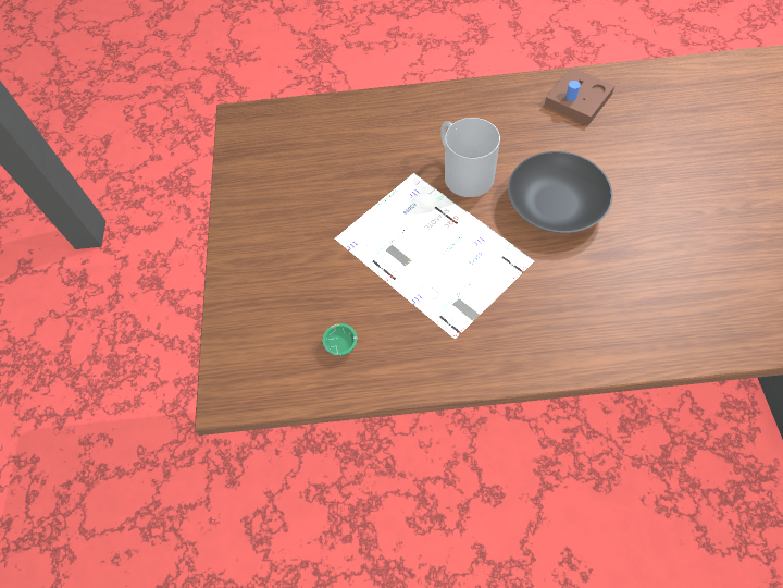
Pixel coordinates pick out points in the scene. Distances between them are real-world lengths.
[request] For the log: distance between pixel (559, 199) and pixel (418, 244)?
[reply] 28 centimeters
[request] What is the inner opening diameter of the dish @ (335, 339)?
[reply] 5 centimeters
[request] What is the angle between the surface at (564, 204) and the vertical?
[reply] 90°
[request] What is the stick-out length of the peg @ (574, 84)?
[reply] 3 centimeters
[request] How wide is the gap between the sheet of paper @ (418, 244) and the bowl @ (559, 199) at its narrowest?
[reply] 5 centimeters
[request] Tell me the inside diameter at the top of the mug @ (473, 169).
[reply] 9 centimeters
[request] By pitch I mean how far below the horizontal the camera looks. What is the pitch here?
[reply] 60°
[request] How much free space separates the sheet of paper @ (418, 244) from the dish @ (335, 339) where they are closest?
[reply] 11 centimeters
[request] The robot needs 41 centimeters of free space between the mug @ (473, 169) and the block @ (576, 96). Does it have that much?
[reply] nope
